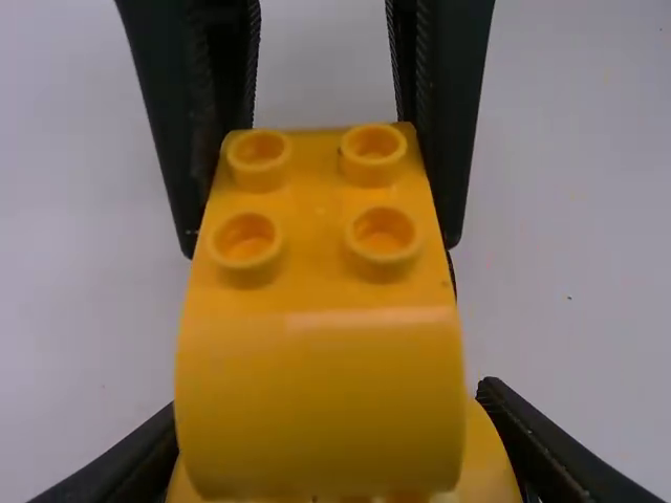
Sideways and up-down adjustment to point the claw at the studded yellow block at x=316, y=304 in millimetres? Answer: 4 millimeters to the left and 46 millimeters up should do it.
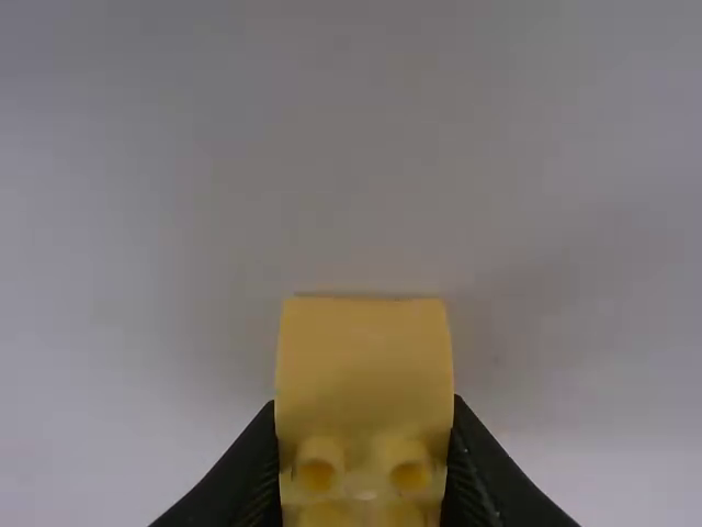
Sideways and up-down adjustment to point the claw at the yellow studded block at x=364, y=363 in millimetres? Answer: 0 millimeters to the right and 24 millimeters up should do it.
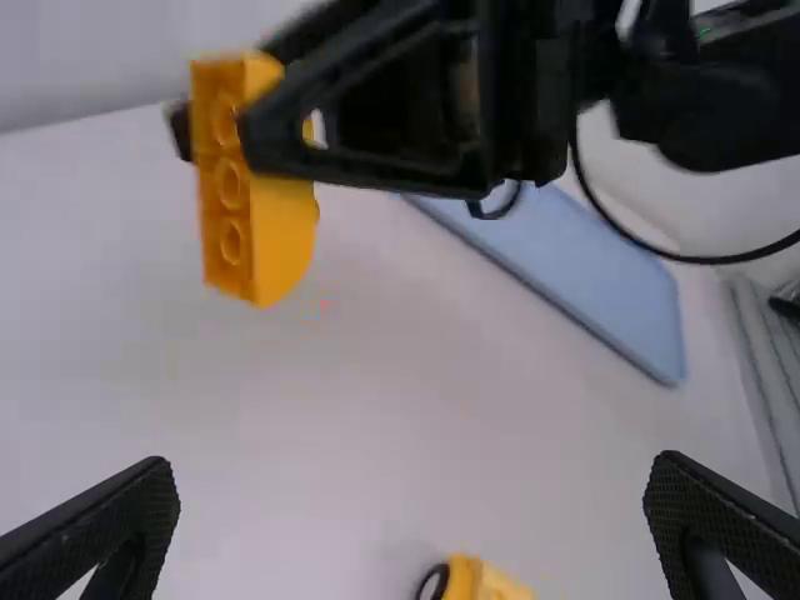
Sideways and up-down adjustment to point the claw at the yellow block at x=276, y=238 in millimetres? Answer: 38 millimeters to the left and 29 millimeters up should do it.
